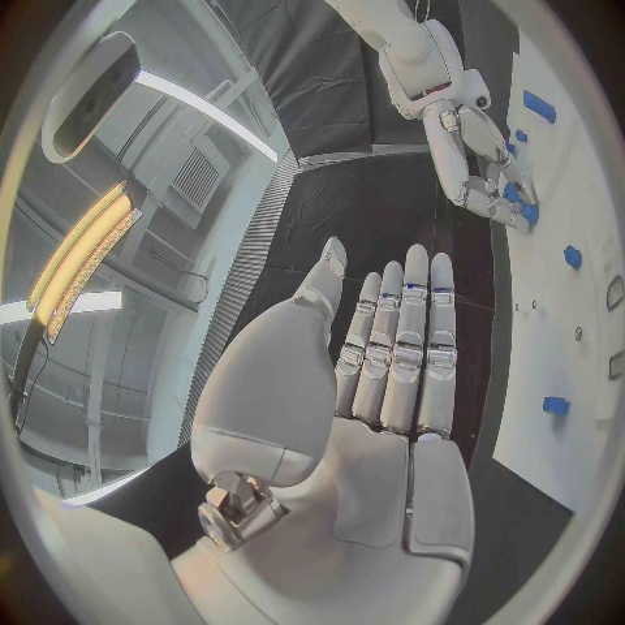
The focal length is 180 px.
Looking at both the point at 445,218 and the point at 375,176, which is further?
the point at 375,176

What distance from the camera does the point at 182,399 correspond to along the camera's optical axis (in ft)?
4.382

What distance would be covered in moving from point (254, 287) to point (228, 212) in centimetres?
125.2

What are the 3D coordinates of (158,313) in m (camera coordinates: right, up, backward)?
(-2.023, 0.004, -1.753)

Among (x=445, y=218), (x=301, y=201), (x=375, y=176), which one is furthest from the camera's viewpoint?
(x=301, y=201)

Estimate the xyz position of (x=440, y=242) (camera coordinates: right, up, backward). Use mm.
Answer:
(568, 258, -667)

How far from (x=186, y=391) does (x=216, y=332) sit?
593 millimetres

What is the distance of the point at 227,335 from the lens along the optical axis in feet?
4.069

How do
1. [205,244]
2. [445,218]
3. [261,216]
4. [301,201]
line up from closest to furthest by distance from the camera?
1. [445,218]
2. [301,201]
3. [261,216]
4. [205,244]

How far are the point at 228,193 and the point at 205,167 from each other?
437 millimetres

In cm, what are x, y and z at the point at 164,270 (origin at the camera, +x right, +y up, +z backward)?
(-192.2, 44.3, -175.6)

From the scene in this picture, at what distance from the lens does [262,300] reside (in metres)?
1.124

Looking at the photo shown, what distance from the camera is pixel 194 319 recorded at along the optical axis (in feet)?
5.147

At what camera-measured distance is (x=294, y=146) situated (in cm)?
120.5

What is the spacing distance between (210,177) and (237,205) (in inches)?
21.48

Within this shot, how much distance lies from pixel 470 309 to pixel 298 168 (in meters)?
1.576

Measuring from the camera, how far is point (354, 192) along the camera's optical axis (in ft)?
3.313

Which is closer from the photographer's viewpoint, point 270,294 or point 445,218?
point 445,218

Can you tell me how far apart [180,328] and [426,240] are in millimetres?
2286

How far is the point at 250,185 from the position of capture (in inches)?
74.00

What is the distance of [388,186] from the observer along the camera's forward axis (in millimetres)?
896

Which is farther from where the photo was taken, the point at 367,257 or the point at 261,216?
the point at 261,216

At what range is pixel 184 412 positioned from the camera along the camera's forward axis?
4.202 feet
